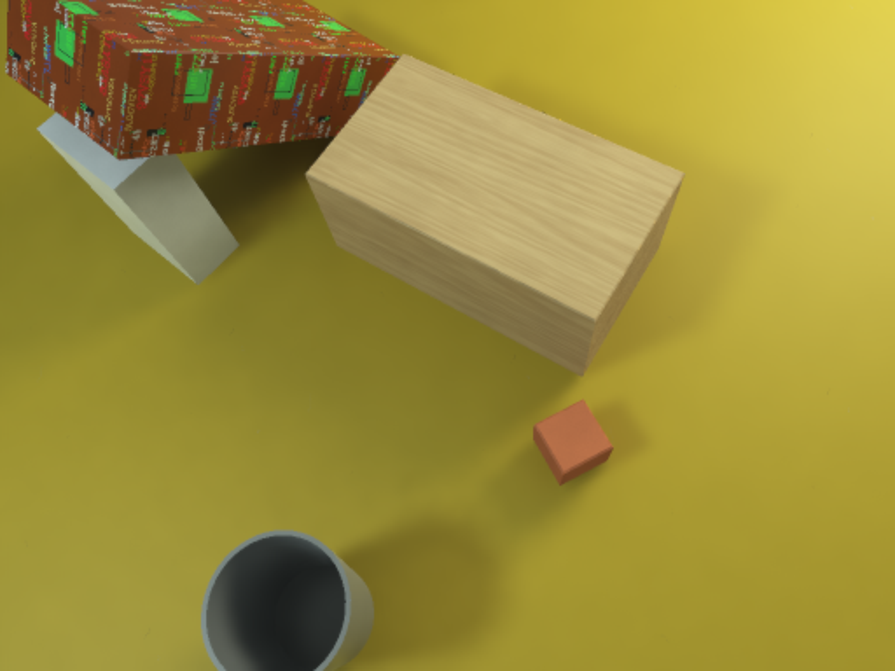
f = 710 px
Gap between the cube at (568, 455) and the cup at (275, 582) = 0.104m
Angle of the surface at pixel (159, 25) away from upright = 49°
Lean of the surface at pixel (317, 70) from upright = 0°
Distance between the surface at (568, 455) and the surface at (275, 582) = 0.148m
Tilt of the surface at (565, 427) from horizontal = 0°
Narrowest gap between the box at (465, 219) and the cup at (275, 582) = 0.139m
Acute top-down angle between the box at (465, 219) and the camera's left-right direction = 32°
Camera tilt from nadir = 24°
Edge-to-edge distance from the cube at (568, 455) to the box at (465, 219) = 0.021m
